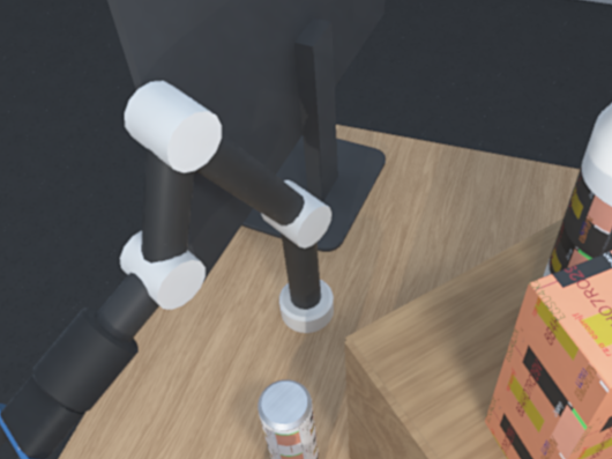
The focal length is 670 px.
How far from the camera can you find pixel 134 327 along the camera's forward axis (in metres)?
0.593

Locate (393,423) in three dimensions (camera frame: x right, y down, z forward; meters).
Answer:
(0.070, 0.155, 0.535)

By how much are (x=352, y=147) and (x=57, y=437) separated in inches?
25.26

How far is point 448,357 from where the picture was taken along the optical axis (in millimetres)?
545

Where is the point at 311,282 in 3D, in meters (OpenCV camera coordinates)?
(0.006, 0.064, 0.800)

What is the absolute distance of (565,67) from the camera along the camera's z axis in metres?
2.228

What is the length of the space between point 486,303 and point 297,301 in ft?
1.000

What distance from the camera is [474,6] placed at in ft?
8.197

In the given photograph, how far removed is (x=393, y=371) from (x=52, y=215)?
64.01 inches

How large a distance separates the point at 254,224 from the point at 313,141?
155 mm

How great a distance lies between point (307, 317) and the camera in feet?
2.733

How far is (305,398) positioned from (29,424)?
250 mm

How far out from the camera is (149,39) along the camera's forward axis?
1.767ft

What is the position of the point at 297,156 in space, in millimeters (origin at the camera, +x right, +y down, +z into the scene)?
(-14, -115, 1056)

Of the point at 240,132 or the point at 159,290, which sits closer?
the point at 159,290

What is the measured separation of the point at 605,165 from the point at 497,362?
0.618ft

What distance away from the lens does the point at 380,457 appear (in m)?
0.621

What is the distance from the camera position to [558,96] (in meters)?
2.135

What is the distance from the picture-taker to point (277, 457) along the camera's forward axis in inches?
27.59
